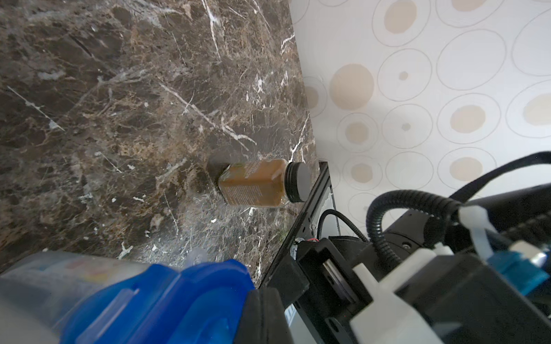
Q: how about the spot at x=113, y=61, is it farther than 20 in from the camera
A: no
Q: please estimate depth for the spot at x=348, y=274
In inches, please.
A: 5.9
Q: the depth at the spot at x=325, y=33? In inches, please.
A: 22.0
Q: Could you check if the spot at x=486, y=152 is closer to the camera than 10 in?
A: no
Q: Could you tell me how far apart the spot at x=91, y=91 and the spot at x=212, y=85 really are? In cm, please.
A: 14.0
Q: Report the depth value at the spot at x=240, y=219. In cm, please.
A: 32.7
